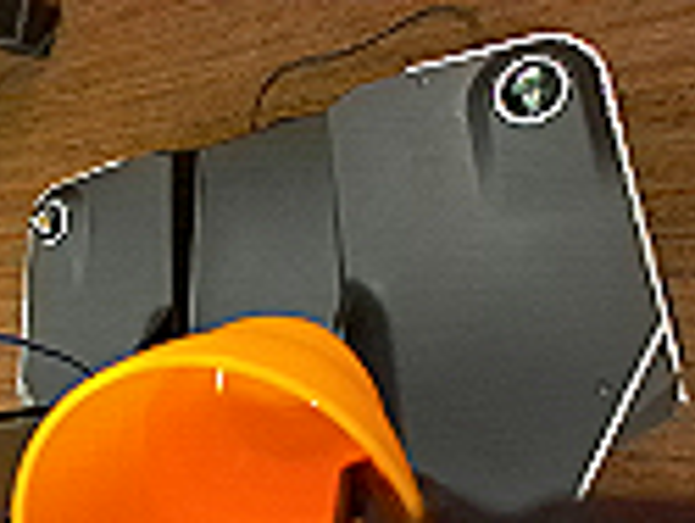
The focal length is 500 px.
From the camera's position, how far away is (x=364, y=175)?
460 millimetres

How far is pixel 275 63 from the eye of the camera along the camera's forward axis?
30.56 inches

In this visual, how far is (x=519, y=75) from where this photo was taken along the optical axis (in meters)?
0.417

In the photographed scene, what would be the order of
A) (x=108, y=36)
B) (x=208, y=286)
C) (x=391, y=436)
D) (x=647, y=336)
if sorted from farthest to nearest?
(x=108, y=36) > (x=208, y=286) > (x=647, y=336) > (x=391, y=436)

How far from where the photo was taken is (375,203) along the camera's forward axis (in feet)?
1.481

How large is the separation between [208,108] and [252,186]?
0.294 meters

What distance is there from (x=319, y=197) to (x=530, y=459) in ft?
0.985

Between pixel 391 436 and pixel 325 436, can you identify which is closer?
pixel 391 436

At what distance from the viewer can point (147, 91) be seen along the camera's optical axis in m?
0.834

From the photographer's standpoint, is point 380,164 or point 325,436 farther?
point 380,164

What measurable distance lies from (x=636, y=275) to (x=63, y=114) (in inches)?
37.76

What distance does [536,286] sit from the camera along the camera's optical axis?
0.399 meters

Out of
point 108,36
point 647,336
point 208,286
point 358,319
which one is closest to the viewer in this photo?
point 647,336

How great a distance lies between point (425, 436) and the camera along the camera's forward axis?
403 mm

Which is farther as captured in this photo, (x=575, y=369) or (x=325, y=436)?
(x=575, y=369)

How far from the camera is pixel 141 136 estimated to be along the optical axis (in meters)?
0.827

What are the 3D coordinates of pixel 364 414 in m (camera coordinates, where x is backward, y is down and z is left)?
(-0.112, 0.034, -0.003)

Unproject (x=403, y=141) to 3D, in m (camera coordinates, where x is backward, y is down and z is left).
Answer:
(-0.454, -0.107, -0.049)

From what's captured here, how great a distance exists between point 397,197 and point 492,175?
0.260 ft

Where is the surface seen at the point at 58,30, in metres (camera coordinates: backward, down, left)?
(-0.944, -0.457, 0.570)

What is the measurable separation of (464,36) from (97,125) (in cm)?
63.4

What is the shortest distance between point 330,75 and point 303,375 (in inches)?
26.18

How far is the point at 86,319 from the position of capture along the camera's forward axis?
555 millimetres
